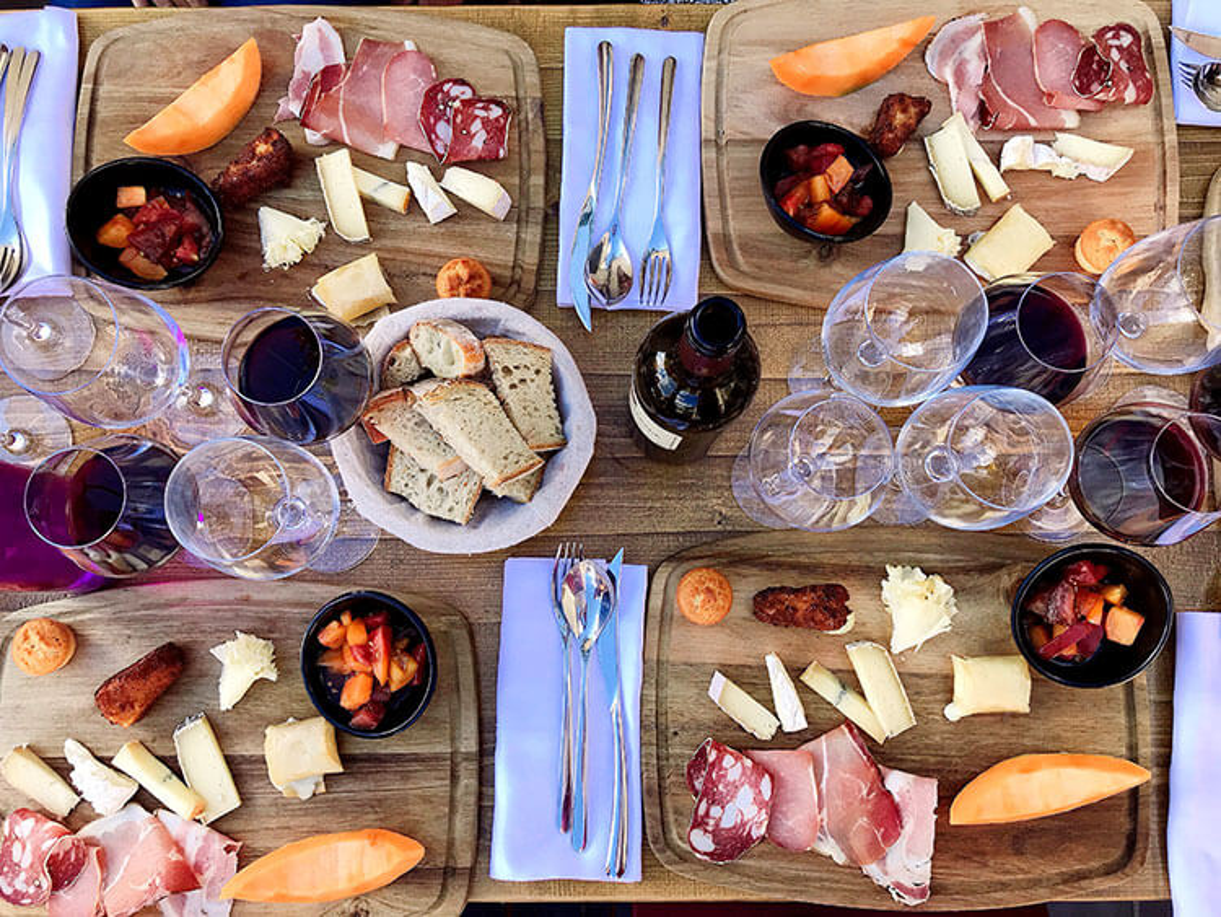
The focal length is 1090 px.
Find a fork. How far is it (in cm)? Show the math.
Pixel: (565, 639)
Opposite edges: (565, 541), (565, 831)
Span in pixels = 831 − 541 = 290 px
Actual span ≈ 20.2 cm
Distance from the camera = focal length × actual span / span in pixels = 1090 × 20.2 / 290 = 75.9 cm
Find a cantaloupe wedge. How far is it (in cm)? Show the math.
Pixel: (326, 867)
Opposite edges: (220, 891), (422, 847)
Span in pixels = √((422 − 220)² + (891 − 847)²) = 207 px
Actual span ≈ 13.7 cm
Distance from the camera = focal length × actual span / span in pixels = 1090 × 13.7 / 207 = 72.1 cm
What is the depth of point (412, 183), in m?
0.780
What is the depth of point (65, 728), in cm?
75.3
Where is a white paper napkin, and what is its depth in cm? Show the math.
Pixel: (539, 733)
Opposite edges: (549, 561), (555, 877)
Span in pixels = √((555 − 549)² + (877 − 561)²) = 316 px
Actual span ≈ 21.8 cm
Distance from the camera = focal length × actual span / span in pixels = 1090 × 21.8 / 316 = 75.2 cm
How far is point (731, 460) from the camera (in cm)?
77.5
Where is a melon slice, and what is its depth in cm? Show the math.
Pixel: (1042, 787)
Opposite edges: (949, 807), (1143, 767)
Span in pixels = √((1143 − 949)² + (807 − 767)²) = 198 px
Actual span ≈ 13.4 cm
Distance from the camera = focal length × actual span / span in pixels = 1090 × 13.4 / 198 = 73.8 cm
